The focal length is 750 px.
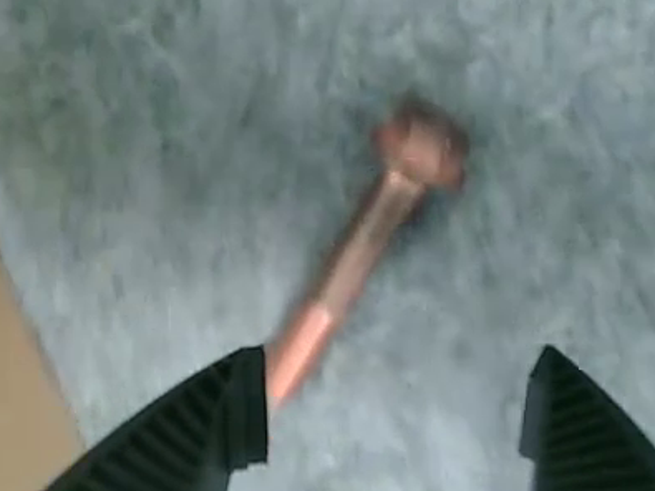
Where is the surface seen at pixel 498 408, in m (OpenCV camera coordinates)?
(0.038, 0.037, 0.170)

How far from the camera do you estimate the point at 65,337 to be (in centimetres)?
19.0

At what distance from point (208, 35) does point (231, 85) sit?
0.037ft

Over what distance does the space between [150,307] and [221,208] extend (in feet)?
0.108

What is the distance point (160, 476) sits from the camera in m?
0.097

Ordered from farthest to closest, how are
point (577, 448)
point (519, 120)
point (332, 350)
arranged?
point (332, 350), point (519, 120), point (577, 448)

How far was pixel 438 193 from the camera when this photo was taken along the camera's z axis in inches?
6.18

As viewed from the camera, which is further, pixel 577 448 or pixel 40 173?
pixel 40 173

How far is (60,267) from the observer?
7.20 inches

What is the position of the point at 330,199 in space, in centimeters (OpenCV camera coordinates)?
(0.1, -1.0, 16.2)

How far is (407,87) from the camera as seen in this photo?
151 mm

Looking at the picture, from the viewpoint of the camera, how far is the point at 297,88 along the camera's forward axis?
15.6 cm

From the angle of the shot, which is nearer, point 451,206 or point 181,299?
point 451,206

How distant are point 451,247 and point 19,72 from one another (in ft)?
0.343

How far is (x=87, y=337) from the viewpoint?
18.8 cm

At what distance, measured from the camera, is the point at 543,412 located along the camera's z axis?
11.2cm

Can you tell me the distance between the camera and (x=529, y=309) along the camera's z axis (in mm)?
161

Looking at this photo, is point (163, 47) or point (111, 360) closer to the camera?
point (163, 47)

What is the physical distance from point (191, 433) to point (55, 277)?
0.094m

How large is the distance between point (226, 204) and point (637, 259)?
87mm

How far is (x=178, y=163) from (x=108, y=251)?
0.030 meters

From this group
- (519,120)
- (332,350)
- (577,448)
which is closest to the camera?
(577,448)

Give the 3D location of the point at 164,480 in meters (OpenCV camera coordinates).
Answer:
(-0.021, 0.030, 0.097)
